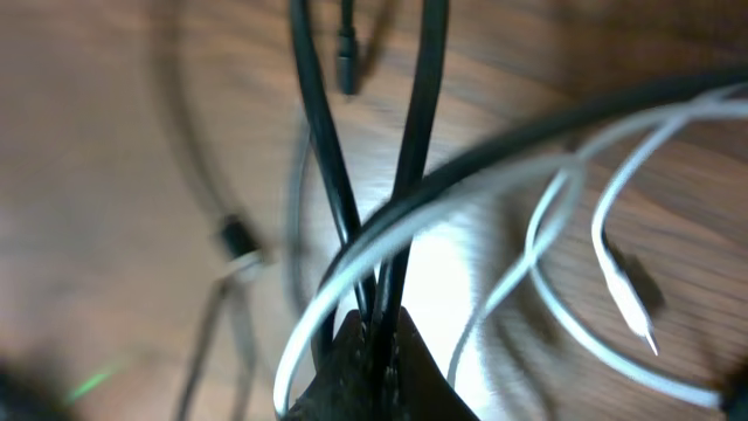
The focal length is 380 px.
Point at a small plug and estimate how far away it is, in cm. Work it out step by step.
Position in the image: (346, 35)
Edges: (347, 29), (347, 95)
Size in the image = 95 - 29 = 66 px
Actual size: about 2.4 cm
Depth = focal length * actual size / size in the image = 380 * 2.4 / 66 = 13.8 cm
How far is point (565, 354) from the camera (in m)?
0.147
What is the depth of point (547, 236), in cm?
13.7
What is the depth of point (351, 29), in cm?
14.5
